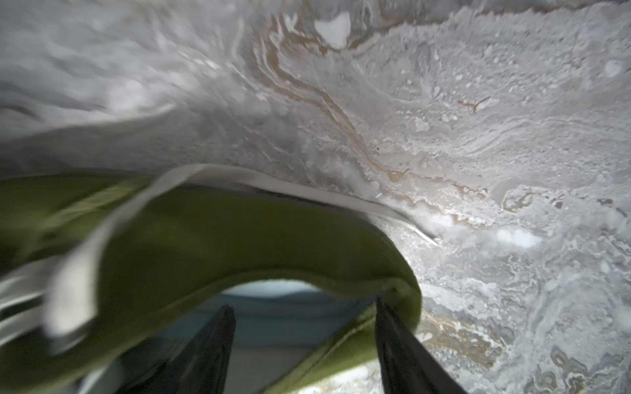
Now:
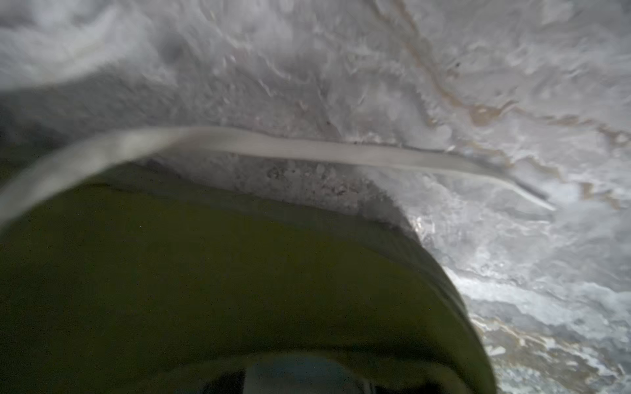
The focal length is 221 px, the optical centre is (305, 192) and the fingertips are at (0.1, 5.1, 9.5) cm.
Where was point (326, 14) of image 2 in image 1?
[305, 118]
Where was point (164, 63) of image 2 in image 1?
[199, 139]
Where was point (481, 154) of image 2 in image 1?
[397, 198]
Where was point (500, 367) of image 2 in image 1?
[431, 351]
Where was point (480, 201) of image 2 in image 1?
[400, 227]
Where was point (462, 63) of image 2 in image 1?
[380, 148]
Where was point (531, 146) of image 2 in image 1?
[422, 193]
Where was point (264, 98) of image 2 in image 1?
[265, 162]
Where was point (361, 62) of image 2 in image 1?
[325, 144]
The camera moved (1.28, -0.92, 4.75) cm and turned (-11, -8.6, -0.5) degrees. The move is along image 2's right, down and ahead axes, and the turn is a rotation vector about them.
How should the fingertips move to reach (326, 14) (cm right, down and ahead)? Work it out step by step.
In image 1: (305, 118)
Lens distortion: small
With the camera's turn undone = (305, 118) rotated by (11, 8.6, 0.5) degrees = (341, 66)
Shift in y = 66 - 14 = 52 px
Pixels from centre = 66 - 192 = -126 px
Depth = (focal length · move down - pixels from centre · move ahead) / shift = (221 · (-0.92) - (-126) · 4.75) / 52 = (-203.32 - (-598.5)) / 52 = 395.18 / 52 = 7.6 cm
Right of the camera ≈ 0.7 cm
Down from the camera ≈ -5.7 cm
Offset = (right, down, depth) - fingertips = (0.7, -5.7, 7.6) - (0.1, 5.1, 9.5) = (0.6, -10.8, -1.9) cm
Is that point where the fingertips would close? no
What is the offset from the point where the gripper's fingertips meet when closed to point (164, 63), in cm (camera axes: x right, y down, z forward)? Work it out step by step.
In image 1: (199, 139)
Lens distortion: small
With the camera's turn undone = (199, 139) rotated by (11, 8.6, 0.5) degrees = (233, 95)
Shift in x = 233 - 164 = 69 px
Pixels from centre = 233 - 305 = -72 px
Depth = (focal length · move right - pixels from centre · move ahead) / shift = (221 · 1.28 - (-72) · 4.75) / 69 = (282.88 - (-342)) / 69 = 624.88 / 69 = 9.1 cm
Right of the camera ≈ -5.8 cm
Down from the camera ≈ -4.9 cm
Offset = (right, down, depth) - fingertips = (-5.8, -4.9, 9.1) - (0.1, 5.1, 9.5) = (-5.9, -10.0, -0.4) cm
Is that point where the fingertips would close? no
